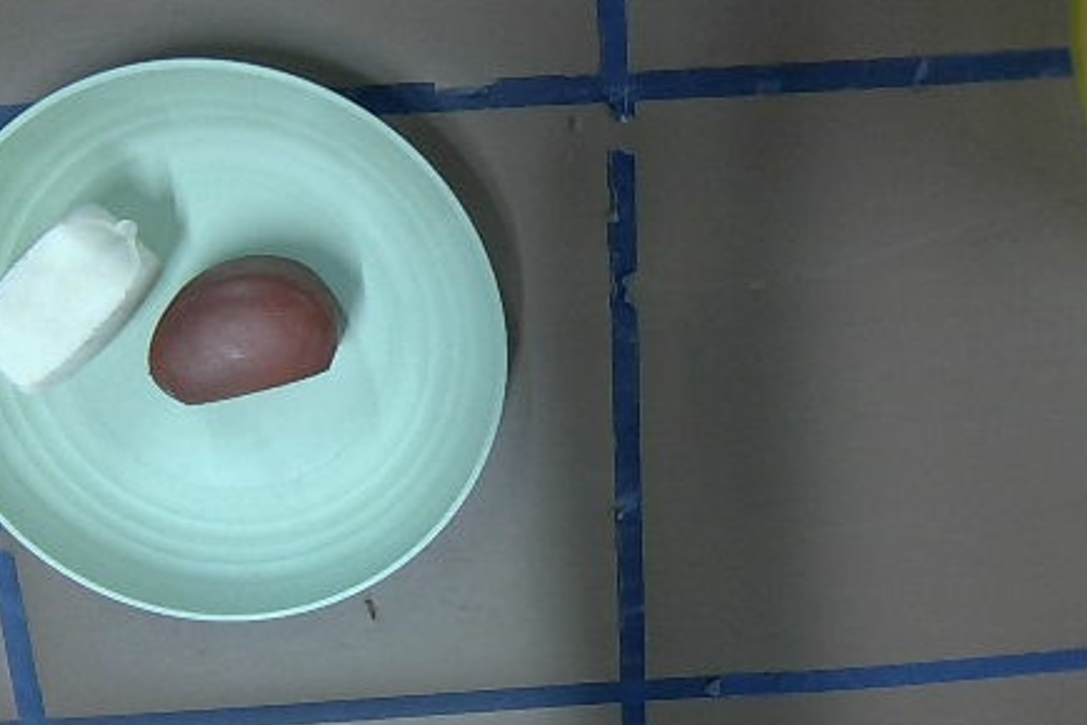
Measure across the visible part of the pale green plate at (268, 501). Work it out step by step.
Physical span ≈ 19.9 cm
Edges: (100, 591), (322, 91)
Span in the image = √((322 - 100)² + (591 - 91)²) = 547 px
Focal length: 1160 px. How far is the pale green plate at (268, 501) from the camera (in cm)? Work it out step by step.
Depth = focal length × physical span / span in the image = 1160 × 19.9 / 547 = 42.2 cm
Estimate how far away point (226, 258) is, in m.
0.41
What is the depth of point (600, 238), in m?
0.42
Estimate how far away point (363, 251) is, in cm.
41.2
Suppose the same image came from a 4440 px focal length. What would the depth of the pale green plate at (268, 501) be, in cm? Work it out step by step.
Depth = focal length × physical span / span in the image = 4440 × 19.9 / 547 = 161.5 cm
